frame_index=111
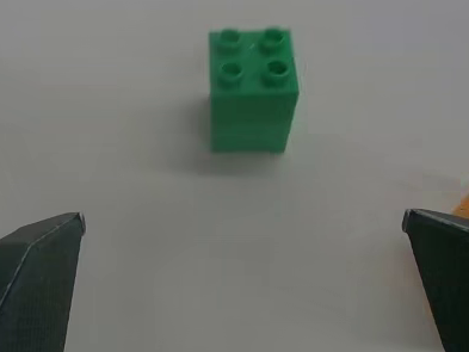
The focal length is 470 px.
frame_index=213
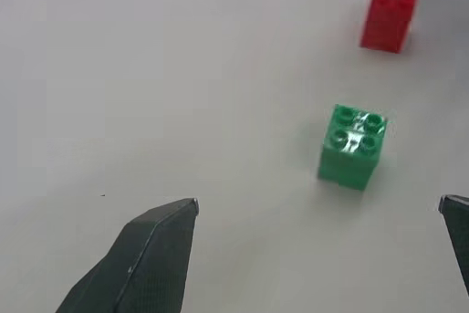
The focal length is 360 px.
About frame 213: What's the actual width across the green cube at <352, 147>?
About 3.1 centimetres.
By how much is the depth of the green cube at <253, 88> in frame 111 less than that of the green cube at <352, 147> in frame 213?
4.3 centimetres.
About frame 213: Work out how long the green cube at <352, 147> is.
About 4.6 centimetres.
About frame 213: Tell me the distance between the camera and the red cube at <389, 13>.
About 25.6 centimetres.
